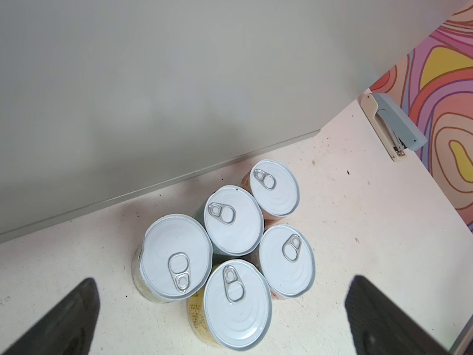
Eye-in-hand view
Q: Give me the longest visible dimension of the stapler seen at <399, 133>. (Unit: mm)
A: 136mm
Q: Who is nearer to the camera, the stapler seen at <399, 133> or the short can seen at <171, 266>?
A: The short can
